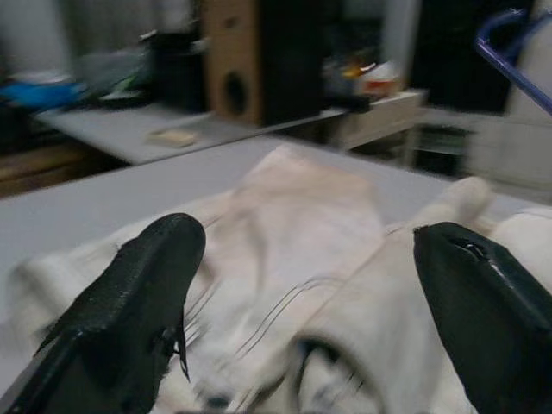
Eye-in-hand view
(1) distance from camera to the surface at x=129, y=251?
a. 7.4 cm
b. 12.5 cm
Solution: a.
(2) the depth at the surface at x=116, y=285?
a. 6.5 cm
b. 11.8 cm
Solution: a.
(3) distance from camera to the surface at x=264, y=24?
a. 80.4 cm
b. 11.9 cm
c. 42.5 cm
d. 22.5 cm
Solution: a.
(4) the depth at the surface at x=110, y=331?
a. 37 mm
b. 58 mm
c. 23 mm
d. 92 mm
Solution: b.
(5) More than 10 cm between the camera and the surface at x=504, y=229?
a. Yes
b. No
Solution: a.
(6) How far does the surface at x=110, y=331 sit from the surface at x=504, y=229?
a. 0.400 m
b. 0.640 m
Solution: a.
